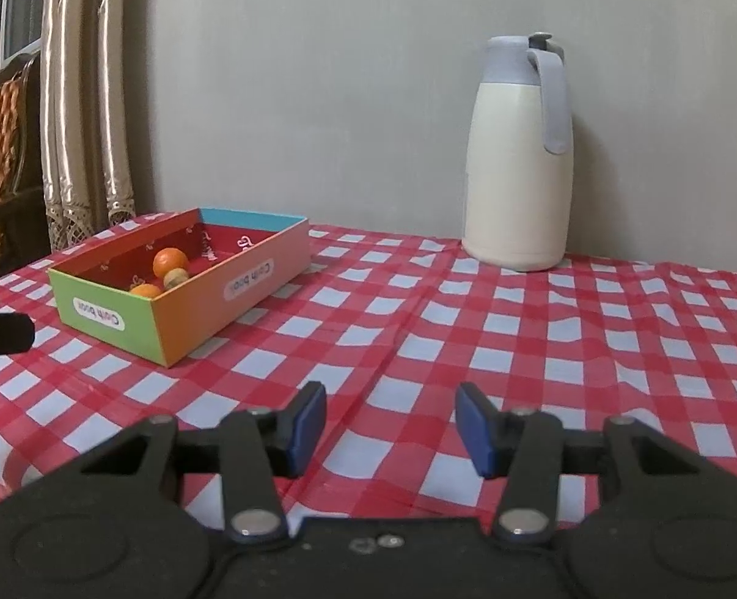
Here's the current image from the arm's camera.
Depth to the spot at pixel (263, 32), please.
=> Approx. 644 millimetres
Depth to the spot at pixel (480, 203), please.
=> Approx. 496 millimetres
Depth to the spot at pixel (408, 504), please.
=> Approx. 212 millimetres
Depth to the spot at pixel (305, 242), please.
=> Approx. 497 millimetres
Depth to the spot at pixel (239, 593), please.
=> Approx. 45 millimetres
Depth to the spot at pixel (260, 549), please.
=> Approx. 53 millimetres
